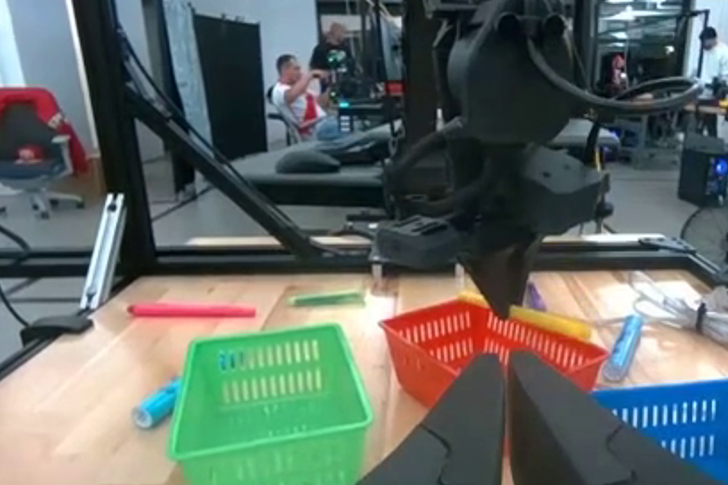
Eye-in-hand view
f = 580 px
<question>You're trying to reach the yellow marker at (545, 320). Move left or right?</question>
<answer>Right</answer>
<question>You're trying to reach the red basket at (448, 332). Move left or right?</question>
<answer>Left</answer>
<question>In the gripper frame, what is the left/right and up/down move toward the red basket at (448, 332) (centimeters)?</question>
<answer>Left by 1.1 cm, then down by 16.9 cm</answer>
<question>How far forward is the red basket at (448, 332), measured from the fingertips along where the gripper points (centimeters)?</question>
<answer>36.4 cm</answer>
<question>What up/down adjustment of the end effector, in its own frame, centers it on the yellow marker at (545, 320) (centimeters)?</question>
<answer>Down by 14.3 cm</answer>
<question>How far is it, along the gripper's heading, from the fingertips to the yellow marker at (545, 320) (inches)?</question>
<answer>13.2 in</answer>
